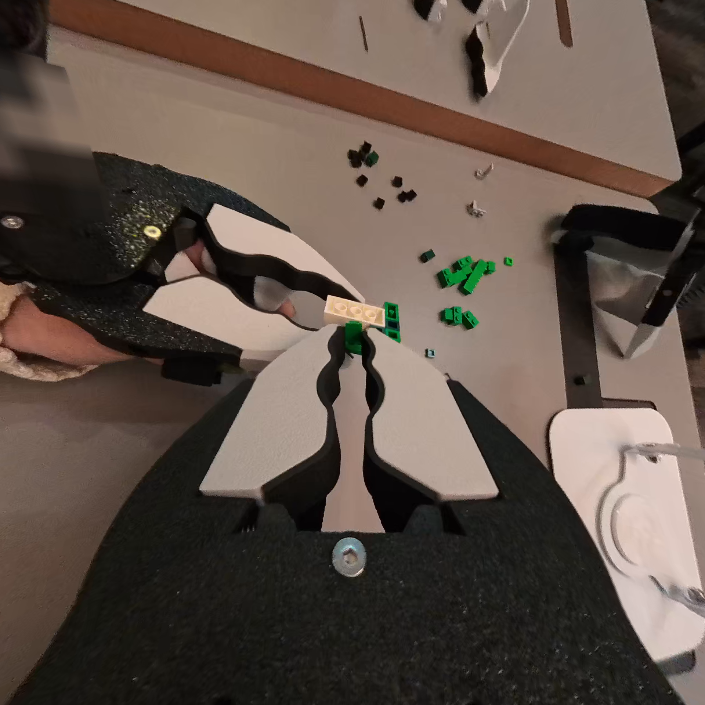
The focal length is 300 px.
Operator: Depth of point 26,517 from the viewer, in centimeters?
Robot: About 18.0cm.
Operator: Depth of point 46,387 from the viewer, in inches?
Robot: About 7.6in.
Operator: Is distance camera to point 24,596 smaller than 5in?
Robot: No.
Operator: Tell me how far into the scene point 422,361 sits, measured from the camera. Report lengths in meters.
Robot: About 0.103m.
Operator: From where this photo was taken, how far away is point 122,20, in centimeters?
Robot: About 23.2cm.
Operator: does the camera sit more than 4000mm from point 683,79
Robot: No.
